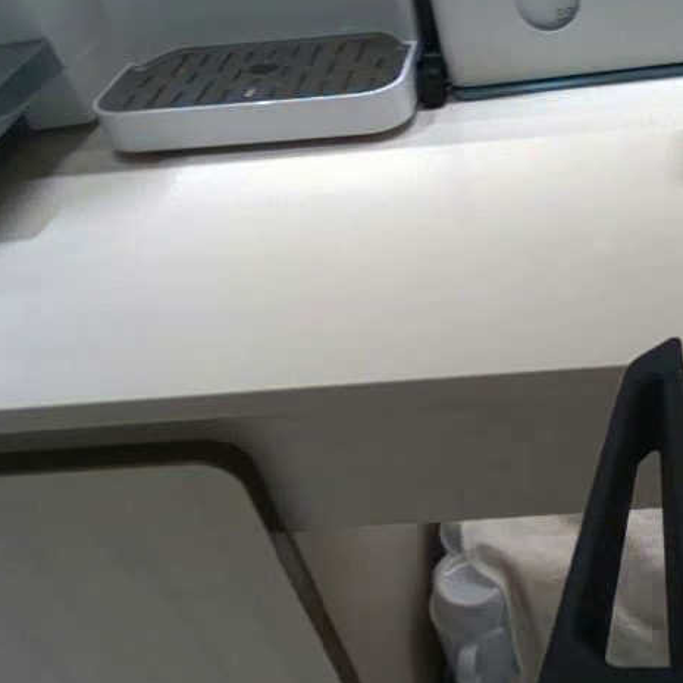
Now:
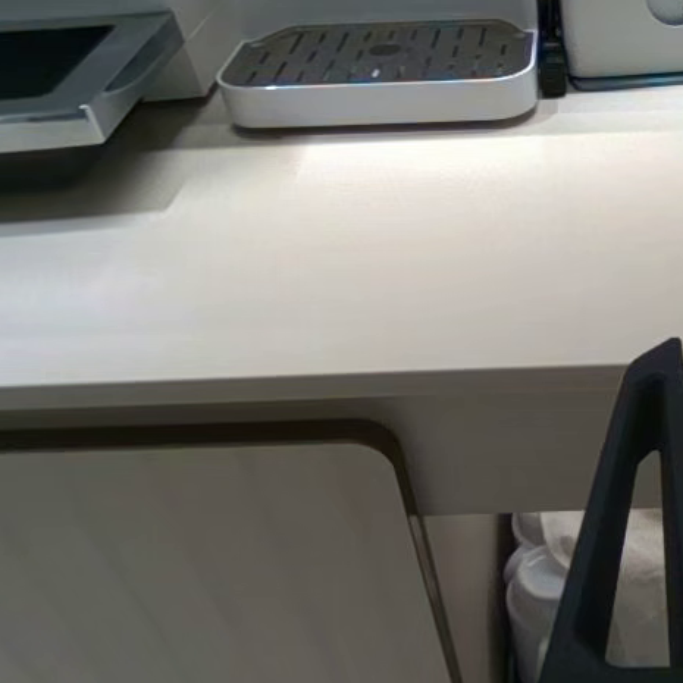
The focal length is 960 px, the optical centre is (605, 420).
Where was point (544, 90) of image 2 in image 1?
[422, 101]
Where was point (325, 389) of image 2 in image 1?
[163, 413]
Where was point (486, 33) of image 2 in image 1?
[366, 47]
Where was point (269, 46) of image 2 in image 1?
[153, 69]
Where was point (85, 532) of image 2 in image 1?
out of view
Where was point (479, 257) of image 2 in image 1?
[332, 274]
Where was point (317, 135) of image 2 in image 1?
[198, 157]
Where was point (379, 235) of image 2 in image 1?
[239, 255]
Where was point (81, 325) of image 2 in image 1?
out of view
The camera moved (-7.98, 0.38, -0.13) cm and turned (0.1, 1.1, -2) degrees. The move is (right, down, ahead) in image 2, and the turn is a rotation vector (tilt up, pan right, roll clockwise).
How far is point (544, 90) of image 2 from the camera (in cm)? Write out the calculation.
Same point in image 1: (422, 101)
Lens distortion: small
Corrected for the turn = (422, 101) rotated by (-0.1, -1.1, 2) degrees = (414, 95)
Disparity in x = 414 − 544 = -130 px
Pixels from centre = 414 − 605 = -191 px
Depth = (focal length × move right − pixels from centre × move ahead) ÷ disparity = (960 × (-7.98) − (-191) × (-0.13)) ÷ (-130) = (-7660.8 − 24.83) ÷ (-130) = -7685.63 ÷ (-130) = 59.1 cm
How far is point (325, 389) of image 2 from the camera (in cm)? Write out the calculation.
Same point in image 1: (163, 413)
Lens distortion: small
Corrected for the turn = (163, 413) rotated by (-0.1, -1.1, 2) degrees = (141, 399)
Disparity in x = 141 − 325 = -184 px
Pixels from centre = 141 − 605 = -464 px
Depth = (focal length × move right − pixels from centre × move ahead) ÷ disparity = (960 × (-7.98) − (-464) × (-0.13)) ÷ (-184) = (-7660.8 − 60.32) ÷ (-184) = -7721.12 ÷ (-184) = 42.0 cm
